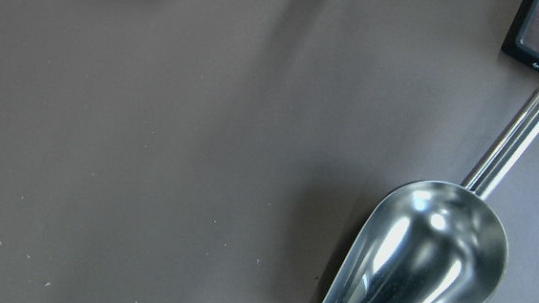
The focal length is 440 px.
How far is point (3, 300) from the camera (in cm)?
31.2
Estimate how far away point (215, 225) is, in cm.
33.2
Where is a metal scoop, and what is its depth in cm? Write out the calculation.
Position in the image: (425, 261)
Edge pixels: (406, 185), (493, 289)
Span in the image = √((493 − 406)² + (289 − 185)²) = 136 px
Physical span ≈ 9.1 cm
Distance = focal length × physical span / span in the image = 440 × 9.1 / 136 = 29.4 cm
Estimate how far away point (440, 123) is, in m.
0.359
